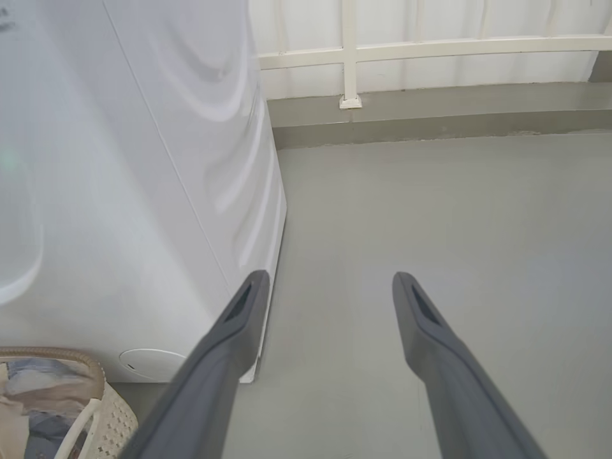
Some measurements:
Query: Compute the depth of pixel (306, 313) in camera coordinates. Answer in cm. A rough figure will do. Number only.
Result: 51
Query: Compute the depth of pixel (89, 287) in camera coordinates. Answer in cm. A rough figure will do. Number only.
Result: 29
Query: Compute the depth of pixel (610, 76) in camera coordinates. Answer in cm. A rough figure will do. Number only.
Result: 91
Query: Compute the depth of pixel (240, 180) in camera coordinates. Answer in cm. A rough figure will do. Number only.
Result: 40
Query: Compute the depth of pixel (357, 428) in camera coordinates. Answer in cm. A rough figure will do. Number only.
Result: 37
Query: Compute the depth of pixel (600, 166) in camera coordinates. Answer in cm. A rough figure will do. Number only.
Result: 68
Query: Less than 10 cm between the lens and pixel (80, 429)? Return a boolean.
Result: False
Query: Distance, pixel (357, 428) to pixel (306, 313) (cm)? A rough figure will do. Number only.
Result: 18
